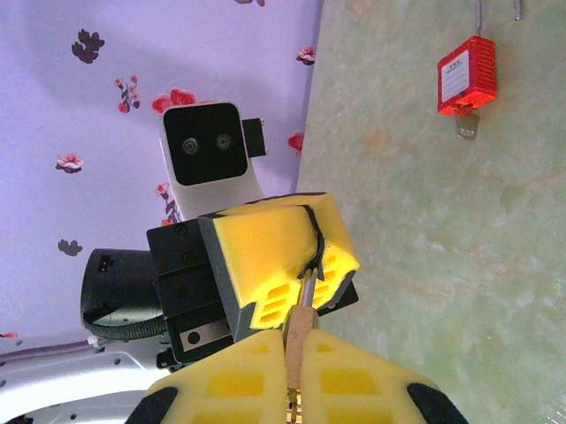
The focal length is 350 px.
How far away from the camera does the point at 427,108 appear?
0.319 m

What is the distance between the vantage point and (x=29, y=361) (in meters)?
0.282

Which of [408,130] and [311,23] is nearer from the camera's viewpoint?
[408,130]

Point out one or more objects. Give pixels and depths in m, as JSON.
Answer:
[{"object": "red padlock", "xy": [466, 81], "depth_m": 0.248}, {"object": "key", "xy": [299, 319], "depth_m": 0.089}, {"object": "green table", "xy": [442, 265], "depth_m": 0.283}]

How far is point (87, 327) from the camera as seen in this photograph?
22.9cm

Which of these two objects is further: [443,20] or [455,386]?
[443,20]

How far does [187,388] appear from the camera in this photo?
6.4 cm

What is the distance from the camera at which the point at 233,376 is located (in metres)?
0.072

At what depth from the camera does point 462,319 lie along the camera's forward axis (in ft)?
0.847

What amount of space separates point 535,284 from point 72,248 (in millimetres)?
725

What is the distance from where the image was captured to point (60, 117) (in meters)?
0.614

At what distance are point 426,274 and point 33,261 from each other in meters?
0.700

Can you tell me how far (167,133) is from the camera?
0.179m

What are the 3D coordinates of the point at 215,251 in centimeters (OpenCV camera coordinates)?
(-2.7, 1.5, 13.5)

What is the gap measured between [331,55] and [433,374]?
1.567ft

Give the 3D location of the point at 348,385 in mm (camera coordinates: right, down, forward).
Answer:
(13, 36, 72)

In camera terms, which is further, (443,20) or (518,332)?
(443,20)

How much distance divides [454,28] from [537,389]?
279mm
